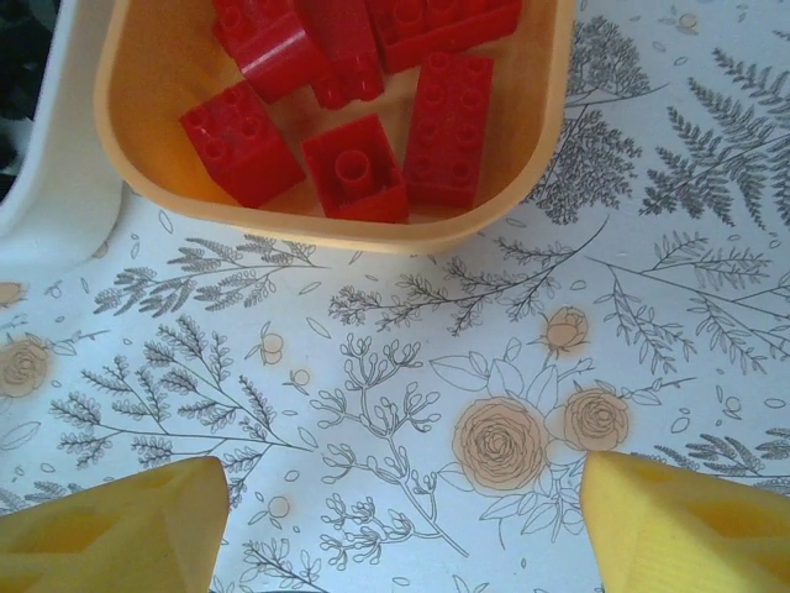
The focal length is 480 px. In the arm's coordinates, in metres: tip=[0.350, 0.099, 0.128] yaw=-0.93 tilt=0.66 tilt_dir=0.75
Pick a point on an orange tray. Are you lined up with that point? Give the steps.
Orange tray: at (163, 64)
Spot straight below the gripper: (425, 438)
Gap right in the image ≈ -0.100 m
Gap up in the image ≈ 0.150 m
Image right, in the arm's axes = (cos(yaw), sin(yaw)) = (cos(-0.93), sin(-0.93)) = (0.598, -0.802)
Image up, in the arm's axes = (-sin(yaw), cos(yaw)) = (0.802, 0.598)
Move = gap right · image right + gap up · image up = -0.100 · (0.598, -0.802) + 0.150 · (0.802, 0.598) = (0.061, 0.170) m
New position = tip + move = (0.350, 0.099) + (0.061, 0.170) = (0.411, 0.269) m
Distance to move = √(0.061² + 0.170²) = 0.181 m
Lined up (within 0.02 m)? 0.181 ≥ 0.02, so no
